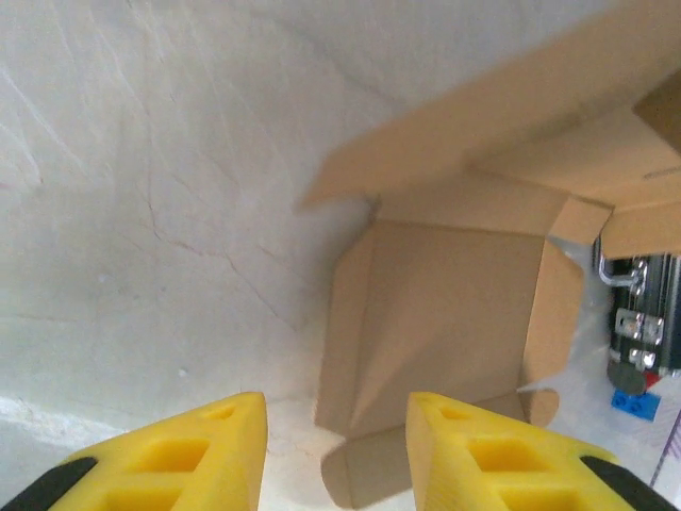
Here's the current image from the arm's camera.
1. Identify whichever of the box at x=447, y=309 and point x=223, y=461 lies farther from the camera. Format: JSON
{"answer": "box at x=447, y=309"}
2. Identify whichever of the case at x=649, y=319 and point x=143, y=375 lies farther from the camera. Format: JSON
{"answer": "case at x=649, y=319"}
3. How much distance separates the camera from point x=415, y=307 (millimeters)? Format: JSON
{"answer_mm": 284}
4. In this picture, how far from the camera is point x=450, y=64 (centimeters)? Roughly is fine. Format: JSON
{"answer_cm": 26}
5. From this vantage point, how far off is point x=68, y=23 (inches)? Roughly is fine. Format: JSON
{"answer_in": 6}
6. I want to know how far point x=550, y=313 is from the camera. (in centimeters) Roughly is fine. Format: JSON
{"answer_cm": 38}
